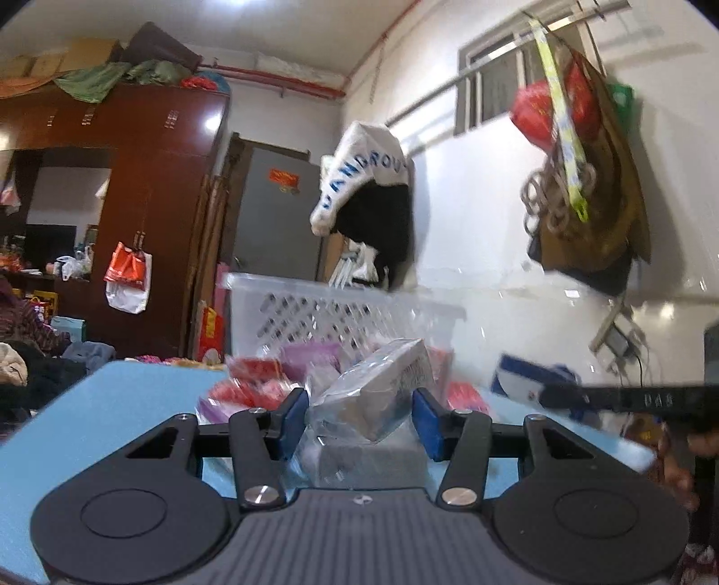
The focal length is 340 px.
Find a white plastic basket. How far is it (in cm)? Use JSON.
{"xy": [273, 313], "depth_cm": 33.2}
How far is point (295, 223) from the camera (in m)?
2.747
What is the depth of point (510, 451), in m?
0.091
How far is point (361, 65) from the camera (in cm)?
245.8
